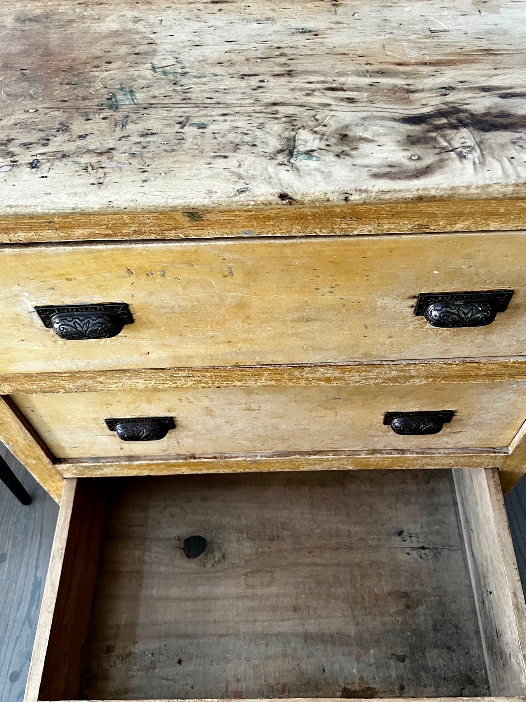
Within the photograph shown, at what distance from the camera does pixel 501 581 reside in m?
0.84

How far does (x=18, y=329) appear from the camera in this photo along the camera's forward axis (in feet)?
2.16

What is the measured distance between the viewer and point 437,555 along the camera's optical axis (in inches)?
40.0

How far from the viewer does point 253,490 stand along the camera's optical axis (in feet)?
3.61

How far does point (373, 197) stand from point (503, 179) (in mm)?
111

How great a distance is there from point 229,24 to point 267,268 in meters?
0.29

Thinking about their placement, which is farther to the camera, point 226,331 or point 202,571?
point 202,571

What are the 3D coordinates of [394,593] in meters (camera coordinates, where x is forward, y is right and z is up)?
(0.98, 0.21, -0.38)

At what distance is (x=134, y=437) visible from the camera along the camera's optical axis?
32.3 inches

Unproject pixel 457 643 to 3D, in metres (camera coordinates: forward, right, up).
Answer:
(0.94, 0.29, -0.44)

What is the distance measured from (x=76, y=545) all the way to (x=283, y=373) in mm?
439

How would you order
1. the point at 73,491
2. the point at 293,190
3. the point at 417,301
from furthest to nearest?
1. the point at 73,491
2. the point at 417,301
3. the point at 293,190

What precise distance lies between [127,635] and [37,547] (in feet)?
1.00

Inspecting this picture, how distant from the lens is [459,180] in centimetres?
52

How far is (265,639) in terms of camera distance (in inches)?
37.3

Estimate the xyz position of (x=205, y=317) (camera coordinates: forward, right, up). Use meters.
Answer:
(0.65, -0.06, 0.04)

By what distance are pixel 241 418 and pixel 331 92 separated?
0.41 metres

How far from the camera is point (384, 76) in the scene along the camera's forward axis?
2.01ft

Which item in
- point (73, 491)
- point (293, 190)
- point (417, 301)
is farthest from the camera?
point (73, 491)

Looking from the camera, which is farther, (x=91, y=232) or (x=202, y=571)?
(x=202, y=571)

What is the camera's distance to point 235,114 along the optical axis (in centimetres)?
58

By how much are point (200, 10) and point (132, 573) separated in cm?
81

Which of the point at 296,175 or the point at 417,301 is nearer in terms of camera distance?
the point at 296,175
